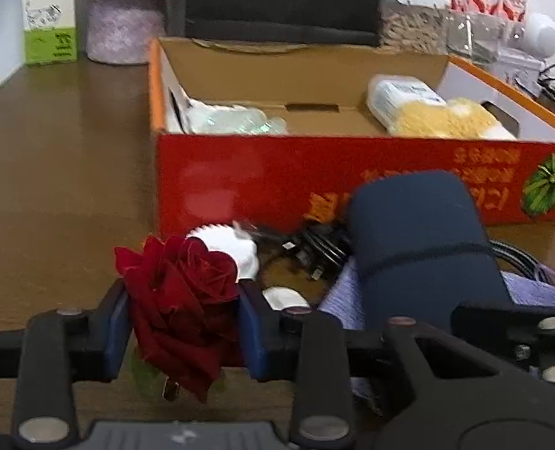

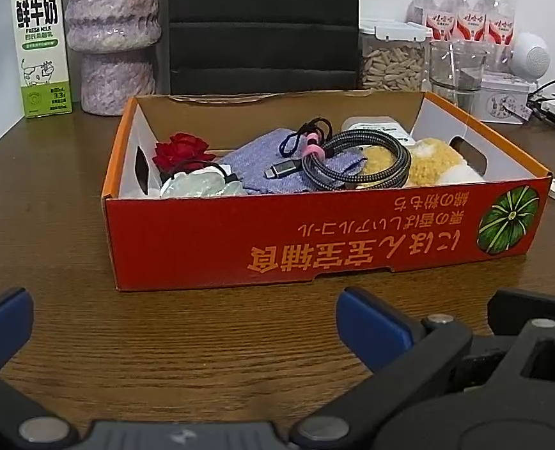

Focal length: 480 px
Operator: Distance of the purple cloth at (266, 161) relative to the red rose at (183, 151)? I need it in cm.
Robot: Around 7.7 centimetres.
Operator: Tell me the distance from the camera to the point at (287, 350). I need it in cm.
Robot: Around 27.0 centimetres.
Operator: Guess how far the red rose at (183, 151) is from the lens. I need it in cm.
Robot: Around 42.9 centimetres.
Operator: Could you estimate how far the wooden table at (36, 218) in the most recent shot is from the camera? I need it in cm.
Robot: Around 37.6 centimetres.
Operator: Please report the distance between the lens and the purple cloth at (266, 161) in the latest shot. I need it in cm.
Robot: Around 42.6 centimetres.
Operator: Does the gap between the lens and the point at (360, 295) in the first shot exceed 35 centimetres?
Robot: Nope.
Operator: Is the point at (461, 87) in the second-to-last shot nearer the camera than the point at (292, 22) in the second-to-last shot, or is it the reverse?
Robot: The point at (461, 87) in the second-to-last shot.
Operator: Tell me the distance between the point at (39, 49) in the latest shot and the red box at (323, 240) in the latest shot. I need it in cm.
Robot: Around 50.6 centimetres.
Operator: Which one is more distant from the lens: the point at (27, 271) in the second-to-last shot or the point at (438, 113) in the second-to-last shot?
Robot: The point at (438, 113) in the second-to-last shot.
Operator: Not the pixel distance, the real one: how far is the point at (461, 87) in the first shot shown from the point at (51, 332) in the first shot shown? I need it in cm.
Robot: Around 48.6 centimetres.
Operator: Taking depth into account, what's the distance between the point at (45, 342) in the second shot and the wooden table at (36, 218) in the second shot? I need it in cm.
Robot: Around 16.0 centimetres.
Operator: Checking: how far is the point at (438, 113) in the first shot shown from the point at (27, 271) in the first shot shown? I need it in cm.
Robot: Around 32.1 centimetres.
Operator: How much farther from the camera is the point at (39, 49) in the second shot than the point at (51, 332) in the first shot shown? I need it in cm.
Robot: 47.8 centimetres.
